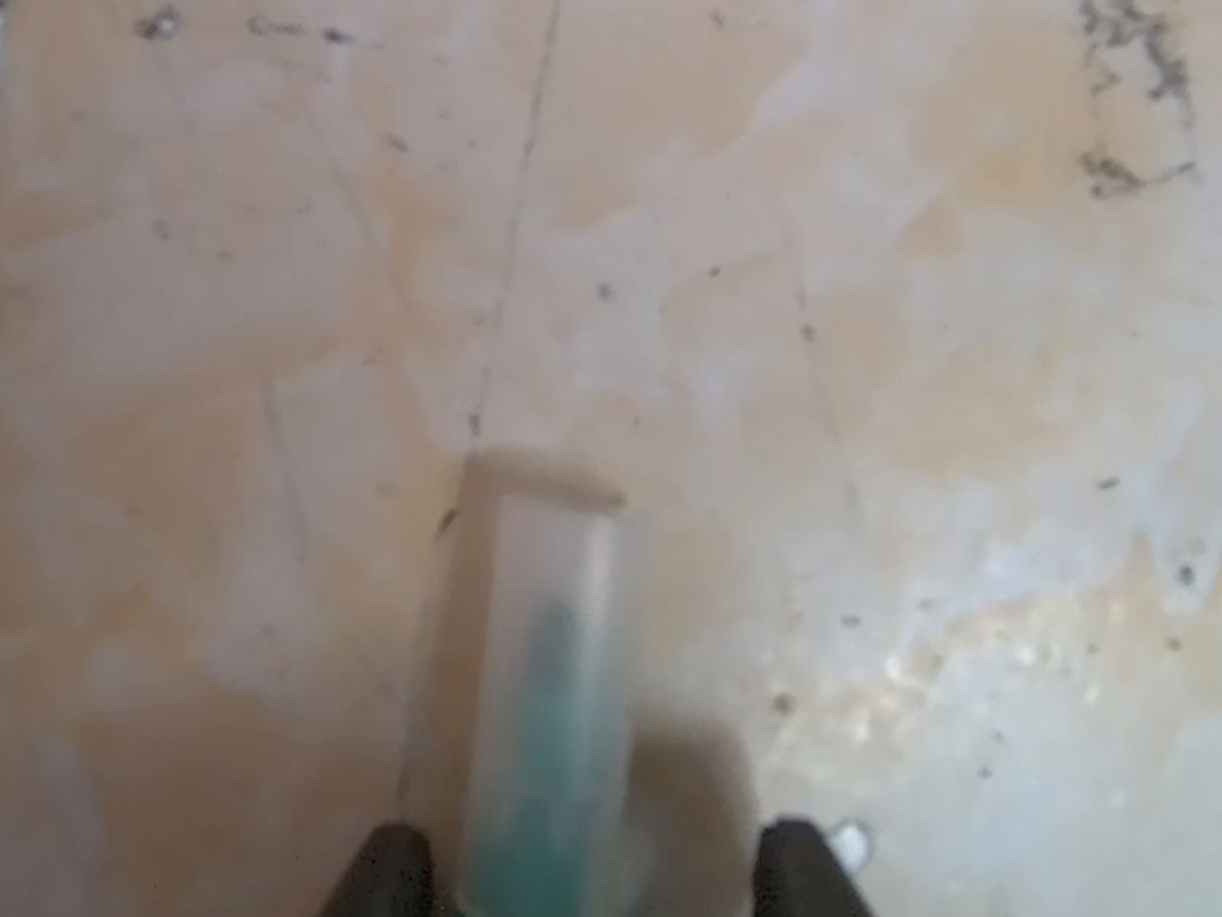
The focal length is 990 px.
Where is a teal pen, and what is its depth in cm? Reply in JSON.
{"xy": [549, 878], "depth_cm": 9.6}
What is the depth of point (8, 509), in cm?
9.5
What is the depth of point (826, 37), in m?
0.110
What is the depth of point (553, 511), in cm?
10.2
